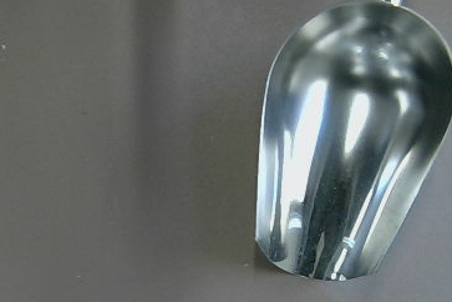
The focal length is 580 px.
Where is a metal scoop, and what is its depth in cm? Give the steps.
Pixel: (360, 95)
Endpoints: (265, 98), (450, 115)
Size in the image = √((450 − 265)² + (115 − 98)²) = 186 px
Real size ≈ 9.7 cm
Distance from the camera = focal length × real size / size in the image = 580 × 9.7 / 186 = 30.2 cm
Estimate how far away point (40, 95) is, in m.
0.344
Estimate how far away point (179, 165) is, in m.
0.339
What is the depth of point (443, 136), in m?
0.301
